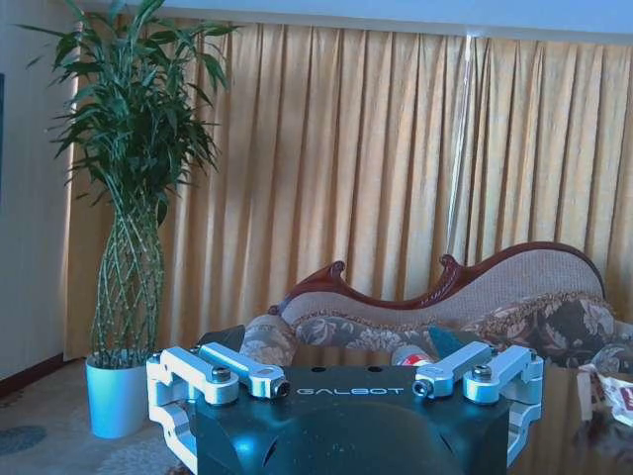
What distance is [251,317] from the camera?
2514mm

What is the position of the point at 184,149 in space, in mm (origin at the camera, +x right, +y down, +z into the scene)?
(-684, -476, 1992)

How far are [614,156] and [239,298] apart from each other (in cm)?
261.5

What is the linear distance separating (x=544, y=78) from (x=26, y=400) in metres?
3.651

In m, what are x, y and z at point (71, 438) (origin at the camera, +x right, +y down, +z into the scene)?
(-1.157, 0.922, 1.815)

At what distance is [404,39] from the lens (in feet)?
8.163

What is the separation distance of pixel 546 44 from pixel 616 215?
1.198 meters

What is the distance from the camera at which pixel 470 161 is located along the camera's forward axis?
2502mm

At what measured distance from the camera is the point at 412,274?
253.8cm

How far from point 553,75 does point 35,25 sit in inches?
122.60

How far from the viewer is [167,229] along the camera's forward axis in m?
2.563

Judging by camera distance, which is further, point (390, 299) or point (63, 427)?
point (390, 299)

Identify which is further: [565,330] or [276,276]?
[276,276]

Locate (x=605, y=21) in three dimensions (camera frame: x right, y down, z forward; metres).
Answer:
(1.557, -1.198, 2.095)

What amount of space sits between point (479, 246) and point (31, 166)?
2774 millimetres

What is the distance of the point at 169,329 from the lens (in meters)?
2.589

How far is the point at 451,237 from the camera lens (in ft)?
8.251

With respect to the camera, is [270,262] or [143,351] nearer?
[143,351]

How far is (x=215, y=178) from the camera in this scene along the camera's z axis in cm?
255.9

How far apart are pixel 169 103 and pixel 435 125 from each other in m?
1.599

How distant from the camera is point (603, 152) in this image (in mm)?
2493
